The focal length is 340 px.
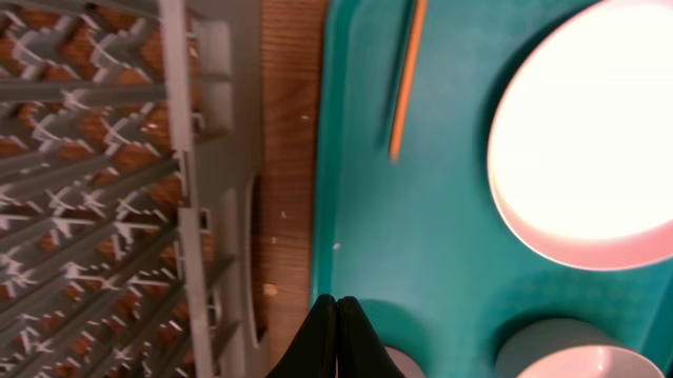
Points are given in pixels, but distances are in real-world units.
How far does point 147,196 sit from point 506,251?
0.290 meters

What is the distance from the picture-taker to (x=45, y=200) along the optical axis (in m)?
0.276

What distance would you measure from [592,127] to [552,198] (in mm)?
54

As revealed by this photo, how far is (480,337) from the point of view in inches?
11.81

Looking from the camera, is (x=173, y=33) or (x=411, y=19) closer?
(x=173, y=33)

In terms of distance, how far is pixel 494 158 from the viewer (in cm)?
23.4

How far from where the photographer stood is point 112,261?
29.3 centimetres

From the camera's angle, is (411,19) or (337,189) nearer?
(411,19)

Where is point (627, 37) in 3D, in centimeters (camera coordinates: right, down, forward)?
(17.4, -9.1, 20.2)

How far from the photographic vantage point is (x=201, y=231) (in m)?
0.183

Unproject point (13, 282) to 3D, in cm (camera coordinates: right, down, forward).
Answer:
(-28.8, 8.3, 30.4)

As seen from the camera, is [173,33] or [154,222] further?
[154,222]

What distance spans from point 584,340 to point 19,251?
0.460 metres

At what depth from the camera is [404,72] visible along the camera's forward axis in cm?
23.4

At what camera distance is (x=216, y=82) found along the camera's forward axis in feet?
0.622

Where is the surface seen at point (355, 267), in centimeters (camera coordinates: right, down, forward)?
(1.6, 6.6, 28.7)

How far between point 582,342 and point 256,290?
260 mm

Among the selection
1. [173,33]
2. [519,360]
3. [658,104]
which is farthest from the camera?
[519,360]

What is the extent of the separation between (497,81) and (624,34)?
0.233 feet

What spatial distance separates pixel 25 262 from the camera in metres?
0.292

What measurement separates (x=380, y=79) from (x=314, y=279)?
16.6 cm

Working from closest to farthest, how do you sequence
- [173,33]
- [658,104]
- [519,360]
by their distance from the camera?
[173,33] < [658,104] < [519,360]

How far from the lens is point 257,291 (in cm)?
30.4
